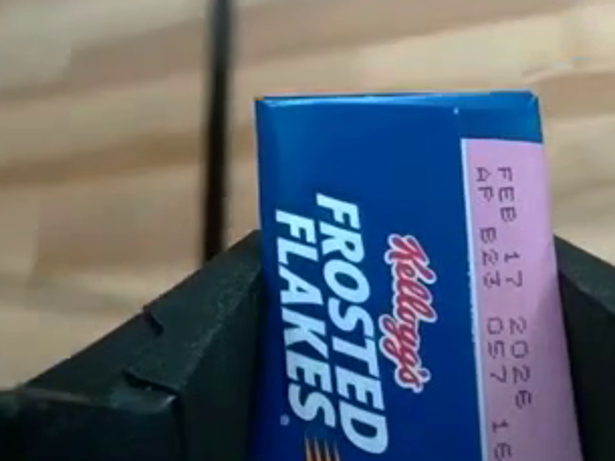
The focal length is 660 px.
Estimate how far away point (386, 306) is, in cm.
8.4
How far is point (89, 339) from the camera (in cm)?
26.6
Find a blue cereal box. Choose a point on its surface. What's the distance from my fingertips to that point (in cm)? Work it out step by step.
Where the fingertips would meet: pixel (405, 252), depth ~ 10.9 cm
Blue cereal box: pixel (416, 409), depth ~ 8.1 cm
Forward = object depth - fingertip depth = 8.1 - 10.9 = -2.8 cm
Right of the fingertips ~ -0.1 cm
Down from the fingertips ~ 1.5 cm
Total distance = sqrt(forward**2 + right**2 + down**2) = sqrt((-2.8)**2 + (-0.1)**2 + 1.5**2) = 3.2 cm
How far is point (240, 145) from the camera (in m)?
0.28
